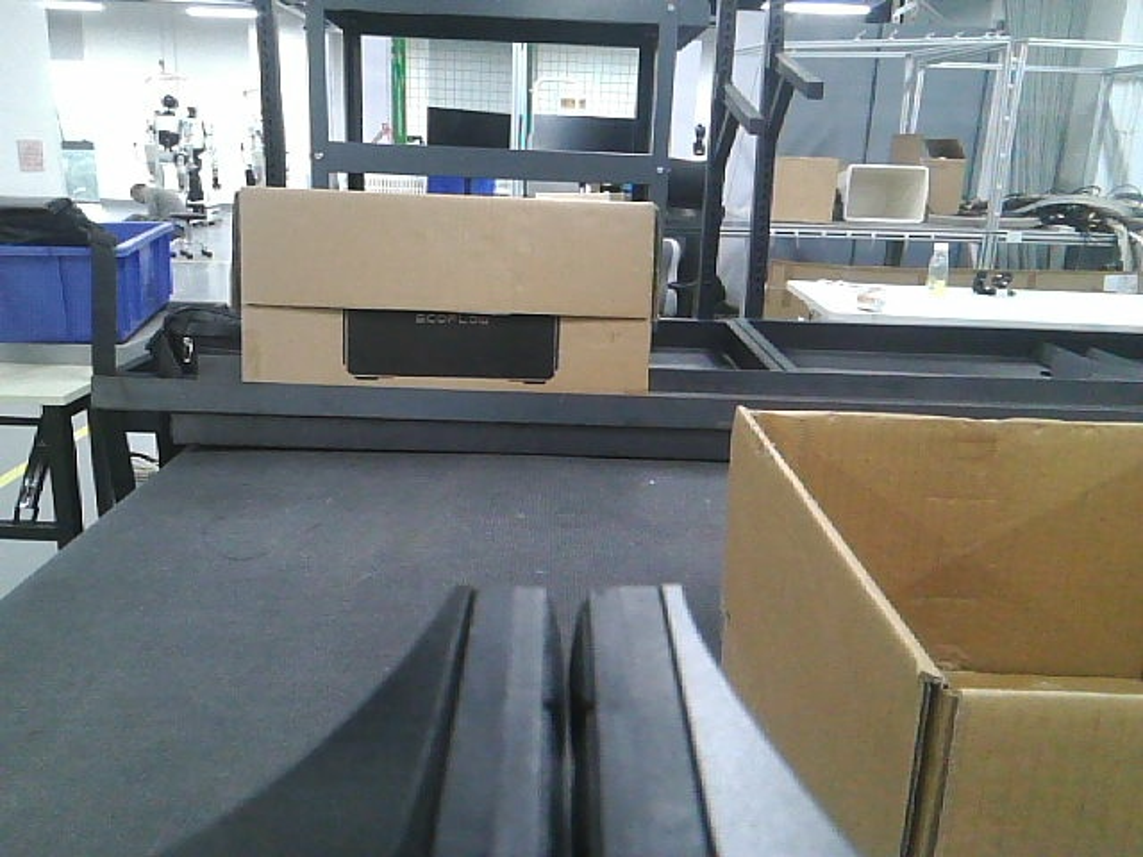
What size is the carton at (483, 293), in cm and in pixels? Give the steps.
True size ≈ 44.6 cm
Endpoints: (243, 284), (650, 300)
Size in pixels = sqrt((650 - 243)^2 + (300 - 284)^2) = 407 px
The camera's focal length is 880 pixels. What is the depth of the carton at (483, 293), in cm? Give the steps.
Depth = focal length * true size / size in pixels = 880 * 44.6 / 407 = 96.4 cm
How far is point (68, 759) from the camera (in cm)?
51.1
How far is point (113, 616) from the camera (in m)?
0.66
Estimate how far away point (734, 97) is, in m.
2.09
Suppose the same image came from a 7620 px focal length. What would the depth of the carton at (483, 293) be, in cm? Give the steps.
Depth = focal length * true size / size in pixels = 7620 * 44.6 / 407 = 835.0 cm
